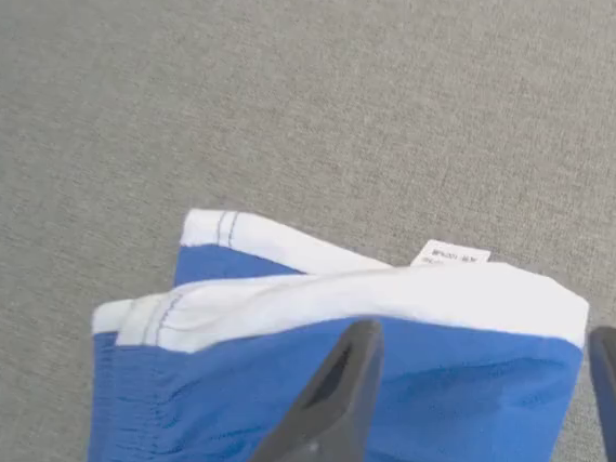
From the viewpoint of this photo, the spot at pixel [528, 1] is 26.6 centimeters away.
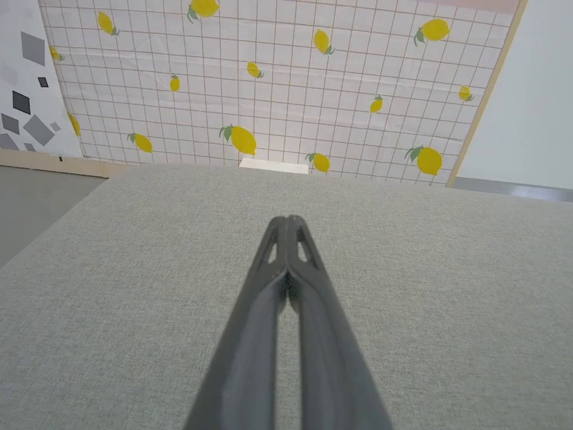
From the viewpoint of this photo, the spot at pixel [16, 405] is 16.5 centimeters away.
